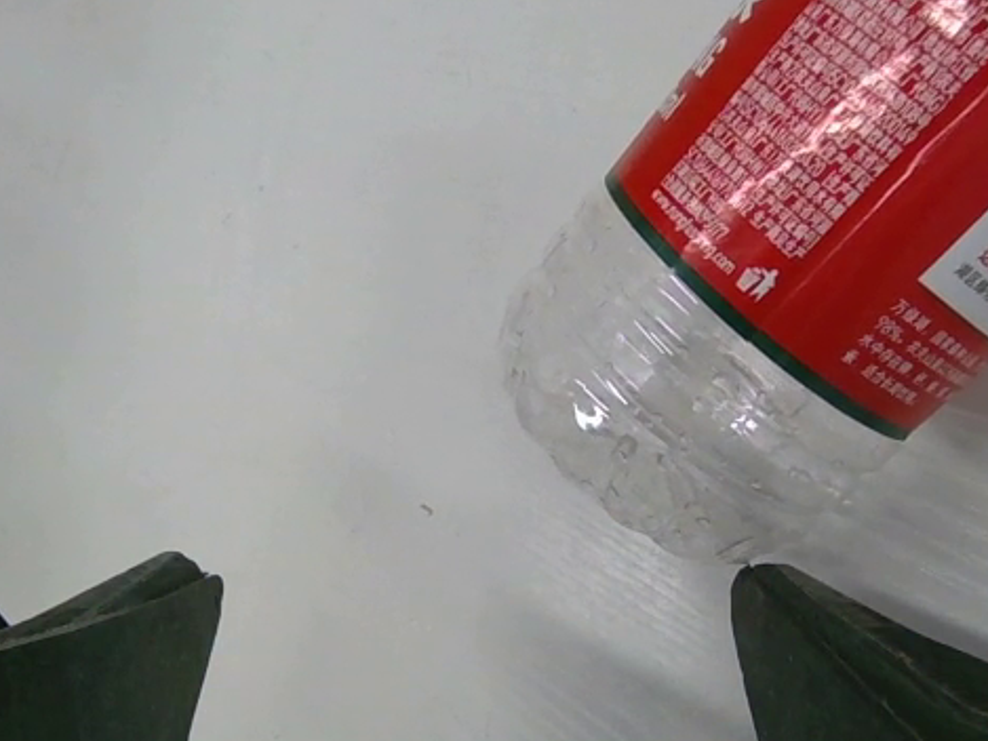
Depth estimate for the red label located at (892,81), please.
0.107 meters
How far left or right of the fingertips is the red label located at (892,81)?
Right by 0.050 meters
